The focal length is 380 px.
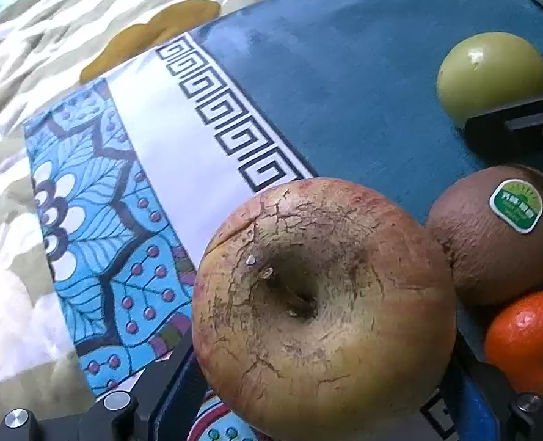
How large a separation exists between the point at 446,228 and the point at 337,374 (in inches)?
2.66

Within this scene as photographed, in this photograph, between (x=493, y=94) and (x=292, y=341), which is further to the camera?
(x=493, y=94)

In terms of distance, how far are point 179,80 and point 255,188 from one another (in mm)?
93

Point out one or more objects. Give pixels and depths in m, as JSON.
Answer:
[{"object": "wrinkled red-yellow apple", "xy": [322, 309], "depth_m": 0.079}, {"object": "blue cloth", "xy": [358, 58], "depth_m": 0.195}, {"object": "brown kiwi", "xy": [502, 239], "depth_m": 0.101}]

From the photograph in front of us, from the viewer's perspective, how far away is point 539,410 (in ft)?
0.193

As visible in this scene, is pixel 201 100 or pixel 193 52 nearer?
pixel 201 100

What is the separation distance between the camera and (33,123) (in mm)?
208

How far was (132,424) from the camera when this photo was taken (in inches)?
2.83

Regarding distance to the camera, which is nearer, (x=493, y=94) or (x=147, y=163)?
(x=493, y=94)

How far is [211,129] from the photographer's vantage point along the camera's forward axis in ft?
0.601

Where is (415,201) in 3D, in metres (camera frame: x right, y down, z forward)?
(0.061, -0.008, 0.151)

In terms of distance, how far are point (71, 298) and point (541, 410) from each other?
0.575 feet

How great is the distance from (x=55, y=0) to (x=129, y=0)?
0.982 feet

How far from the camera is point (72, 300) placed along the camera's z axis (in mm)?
150

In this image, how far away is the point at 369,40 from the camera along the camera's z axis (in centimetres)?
20.2

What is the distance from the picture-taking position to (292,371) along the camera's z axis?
0.246 ft

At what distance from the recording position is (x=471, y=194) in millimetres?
113

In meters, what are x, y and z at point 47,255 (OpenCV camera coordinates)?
(-0.113, 0.016, 0.163)
